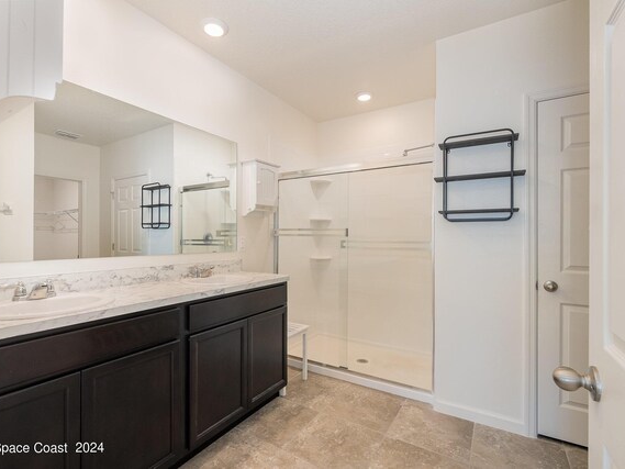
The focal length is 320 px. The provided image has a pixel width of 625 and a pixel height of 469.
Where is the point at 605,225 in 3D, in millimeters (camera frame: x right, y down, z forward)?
(583, -18, 654)

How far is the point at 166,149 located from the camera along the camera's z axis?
2.13 metres

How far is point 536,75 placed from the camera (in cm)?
199

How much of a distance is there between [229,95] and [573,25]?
2333 mm

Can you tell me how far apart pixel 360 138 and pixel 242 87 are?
4.90 ft

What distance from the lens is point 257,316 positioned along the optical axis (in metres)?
2.06

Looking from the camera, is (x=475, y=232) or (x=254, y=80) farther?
(x=254, y=80)

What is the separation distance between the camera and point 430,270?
298 cm

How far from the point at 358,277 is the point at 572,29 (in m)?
2.33

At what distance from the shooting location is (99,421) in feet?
4.04

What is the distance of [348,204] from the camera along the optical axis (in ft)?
10.1

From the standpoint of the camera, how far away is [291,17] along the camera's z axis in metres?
2.03

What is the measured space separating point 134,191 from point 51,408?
126 cm

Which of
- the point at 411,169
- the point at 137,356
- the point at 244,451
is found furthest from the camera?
the point at 411,169

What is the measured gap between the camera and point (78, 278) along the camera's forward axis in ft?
5.43

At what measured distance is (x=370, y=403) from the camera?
233cm

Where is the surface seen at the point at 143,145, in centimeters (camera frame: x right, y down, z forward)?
(-110, -58, 201)

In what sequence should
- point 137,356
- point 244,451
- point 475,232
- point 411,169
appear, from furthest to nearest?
point 411,169, point 475,232, point 244,451, point 137,356

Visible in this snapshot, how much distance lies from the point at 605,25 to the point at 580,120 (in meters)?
1.58

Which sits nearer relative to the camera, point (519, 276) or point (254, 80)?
point (519, 276)

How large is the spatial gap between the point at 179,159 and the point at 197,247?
0.65 meters

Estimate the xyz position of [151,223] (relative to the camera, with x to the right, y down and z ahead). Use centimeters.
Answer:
(-106, -7, 203)
